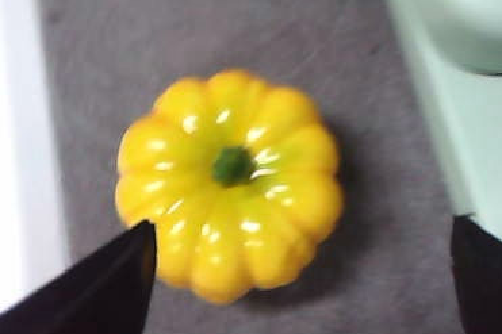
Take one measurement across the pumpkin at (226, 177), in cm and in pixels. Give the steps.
Actual span: about 7.9 cm
Edges: (175, 83), (285, 284)
Span in the image = sqrt((285 - 175)^2 + (284 - 83)^2) = 229 px
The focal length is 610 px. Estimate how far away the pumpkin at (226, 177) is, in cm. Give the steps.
Depth = focal length * actual span / span in the image = 610 * 7.9 / 229 = 21.0 cm
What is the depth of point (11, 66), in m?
0.267
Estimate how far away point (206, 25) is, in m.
0.276
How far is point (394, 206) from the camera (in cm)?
25.2
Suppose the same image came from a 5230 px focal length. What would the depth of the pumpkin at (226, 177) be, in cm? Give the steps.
Depth = focal length * actual span / span in the image = 5230 * 7.9 / 229 = 180.4 cm
